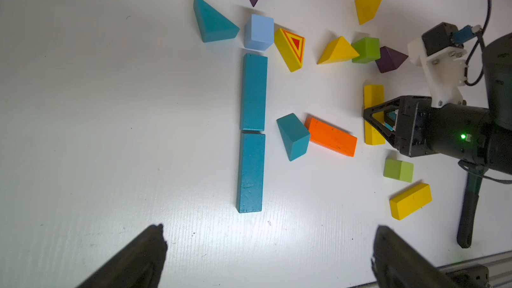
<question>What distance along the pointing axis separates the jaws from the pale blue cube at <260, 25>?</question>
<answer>21 centimetres</answer>
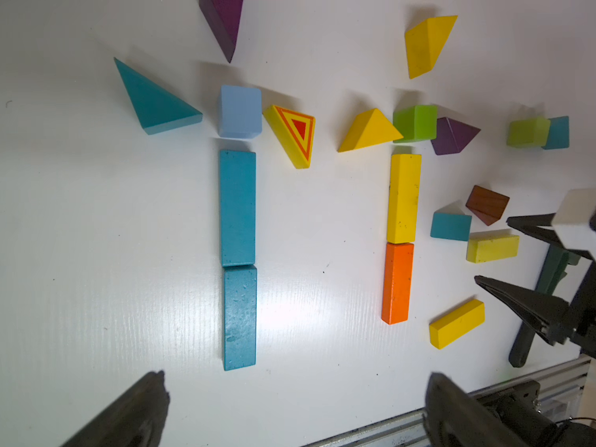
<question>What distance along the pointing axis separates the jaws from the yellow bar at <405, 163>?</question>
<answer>22 centimetres</answer>
